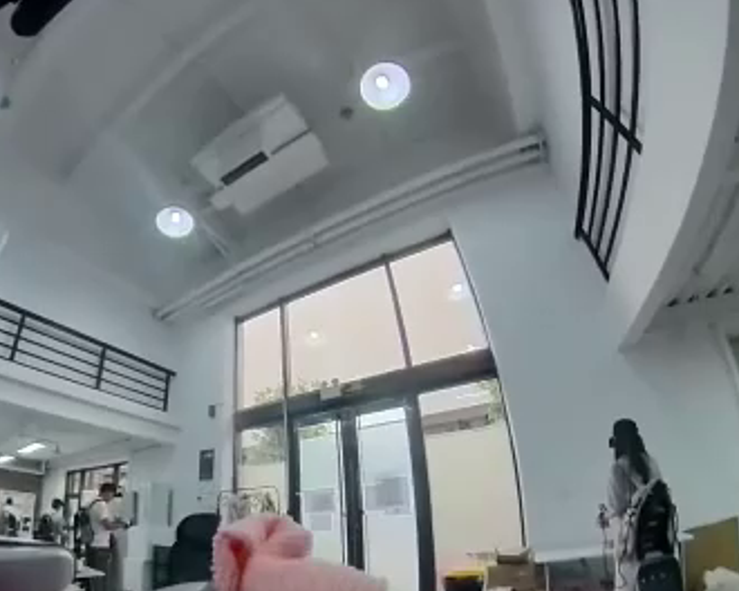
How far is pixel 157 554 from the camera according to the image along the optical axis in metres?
2.978

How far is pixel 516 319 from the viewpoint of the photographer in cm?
369.2

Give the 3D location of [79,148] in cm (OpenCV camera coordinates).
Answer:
(-364.2, -239.6, 367.8)

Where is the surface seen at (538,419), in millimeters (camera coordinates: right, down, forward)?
(1634, 1030, 3113)

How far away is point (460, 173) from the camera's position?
175.87 inches

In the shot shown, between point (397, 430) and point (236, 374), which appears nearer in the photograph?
point (397, 430)

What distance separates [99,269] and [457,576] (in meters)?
6.363

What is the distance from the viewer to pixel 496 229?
4.319 meters

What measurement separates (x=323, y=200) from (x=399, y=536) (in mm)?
4520

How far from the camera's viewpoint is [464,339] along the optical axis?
4052 mm

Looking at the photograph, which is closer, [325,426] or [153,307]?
[325,426]

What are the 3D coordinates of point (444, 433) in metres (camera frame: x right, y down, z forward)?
(0.859, 1.394, 3.550)

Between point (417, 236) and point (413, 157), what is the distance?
3.560 ft

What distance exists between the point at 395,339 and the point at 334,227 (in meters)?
1.642

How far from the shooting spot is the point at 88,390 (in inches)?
120.88

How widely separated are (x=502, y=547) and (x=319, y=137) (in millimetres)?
5163

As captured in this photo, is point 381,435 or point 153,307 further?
point 153,307

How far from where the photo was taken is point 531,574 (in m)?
2.087

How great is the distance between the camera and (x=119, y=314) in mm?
4435

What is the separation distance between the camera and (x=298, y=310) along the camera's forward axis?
16.764ft

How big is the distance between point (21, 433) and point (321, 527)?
16.409 feet
